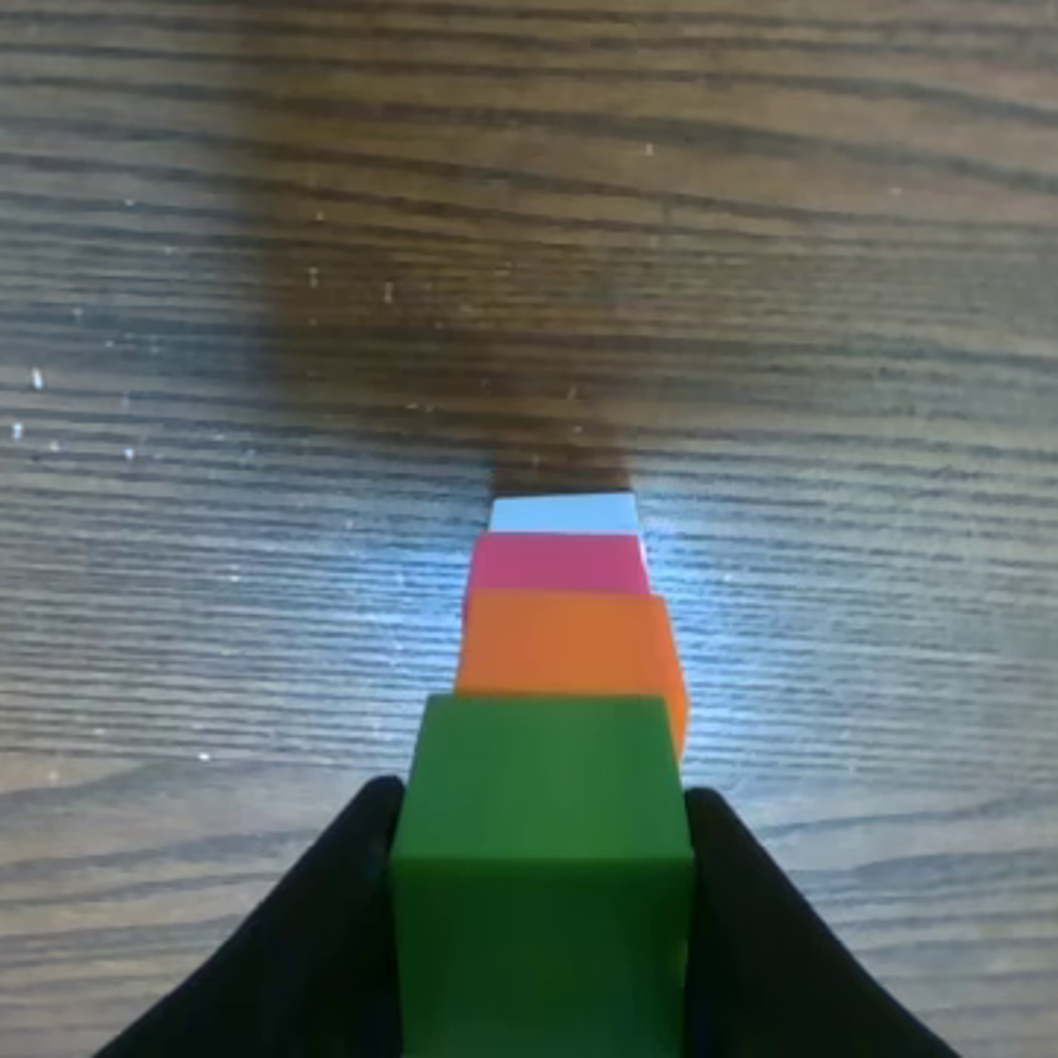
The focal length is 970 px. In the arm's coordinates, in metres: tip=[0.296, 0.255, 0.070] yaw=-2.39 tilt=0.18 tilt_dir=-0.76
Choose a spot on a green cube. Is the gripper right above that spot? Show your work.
Green cube: at (542, 900)
Spot straight below the gripper: (541, 834)
Error right in the picture ≈ 0.000 m
Error up in the picture ≈ 0.008 m, ignoring height (the point only appears below the landing spot because of the viewpoint)
Picture right, in the arm's axes = (cos(yaw), sin(yaw)) = (cos(-2.39), sin(-2.39)) = (-0.731, -0.683)
Picture up, in the arm's axes = (-sin(yaw), cos(yaw)) = (0.683, -0.731)
Move = error right * picture right + error up * picture up = 0.000 * (-0.731, -0.683) + 0.008 * (0.683, -0.731) = (0.005, -0.006) m
Goal = tip + move = (0.296, 0.255) + (0.005, -0.006) = (0.301, 0.249) m
Length of the move = sqrt(0.005^2 + (-0.006)^2) = 0.008 m
Lined up (within 0.02 m)? 0.008 < 0.02, so yes
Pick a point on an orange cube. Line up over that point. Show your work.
Orange cube: at (574, 639)
Spot straight below the gripper: (541, 834)
Error right in the picture ≈ 0.003 m
Error up in the picture ≈ 0.014 m
Picture right, in the arm's axes = (cos(yaw), sin(yaw)) = (cos(-2.39), sin(-2.39)) = (-0.731, -0.683)
Picture up, in the arm's axes = (-sin(yaw), cos(yaw)) = (0.683, -0.731)
Move = error right * picture right + error up * picture up = 0.003 * (-0.731, -0.683) + 0.014 * (0.683, -0.731) = (0.007, -0.012) m
Goal = tip + move = (0.296, 0.255) + (0.007, -0.012) = (0.303, 0.243) m
Length of the move = sqrt(0.007^2 + (-0.012)^2) = 0.014 m
Lined up before moving (within 0.02 m)? 0.014 < 0.02, so yes
